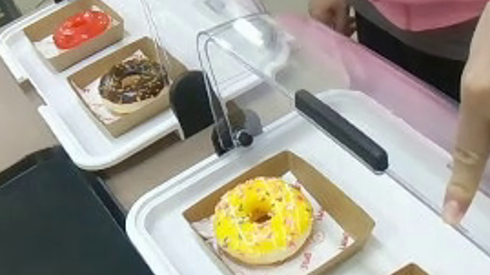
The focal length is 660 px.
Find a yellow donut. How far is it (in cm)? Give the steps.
Location: (261, 223)
Edges: (214, 222), (312, 222)
Size in pixels = 312 − 214 = 98 px
True size ≈ 9.2 cm
Distance from the camera = focal length × true size ÷ size in pixels = 660 × 9.2 ÷ 98 = 62.0 cm
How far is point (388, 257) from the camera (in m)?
0.58
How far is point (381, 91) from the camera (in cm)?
50.9
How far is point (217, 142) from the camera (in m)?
0.68
